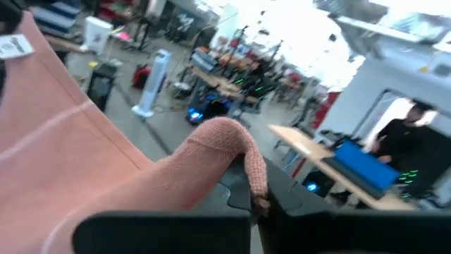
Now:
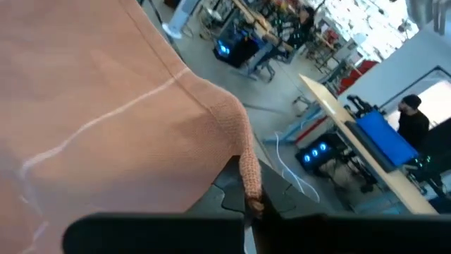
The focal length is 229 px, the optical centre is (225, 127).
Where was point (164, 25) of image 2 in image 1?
[134, 107]
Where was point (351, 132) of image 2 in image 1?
[331, 167]
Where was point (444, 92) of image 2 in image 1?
[403, 108]
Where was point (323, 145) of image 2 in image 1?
[311, 186]
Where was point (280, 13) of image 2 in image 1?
[241, 72]
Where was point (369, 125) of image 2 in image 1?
[347, 156]
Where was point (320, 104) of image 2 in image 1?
[294, 149]
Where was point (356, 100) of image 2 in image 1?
[328, 134]
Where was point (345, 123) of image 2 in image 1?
[323, 159]
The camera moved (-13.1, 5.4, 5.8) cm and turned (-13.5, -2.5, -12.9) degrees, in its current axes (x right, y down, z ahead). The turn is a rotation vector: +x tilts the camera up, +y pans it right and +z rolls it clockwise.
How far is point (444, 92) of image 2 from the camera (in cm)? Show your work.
Same point in image 1: (403, 108)
Lens distortion: small
Corrected for the turn = (403, 108) rotated by (13.5, 2.5, 12.9) degrees = (431, 95)
Shift in x = 431 - 444 = -13 px
Pixels from centre = 431 - 225 = 206 px
Depth = (focal length · move right - pixels from centre · move ahead) / shift = (229 · (-13.1) - 206 · 5.8) / (-13) = (-2999.9 - 1194.8) / (-13) = -4194.7 / (-13) = 322.7 cm
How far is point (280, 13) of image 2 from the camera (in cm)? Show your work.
Same point in image 1: (241, 72)
Lens distortion: small
Corrected for the turn = (241, 72) rotated by (13.5, 2.5, 12.9) degrees = (272, 17)
Shift in x = 272 - 280 = -8 px, too small to triangulate
Estimated depth ≈ 339.3 cm
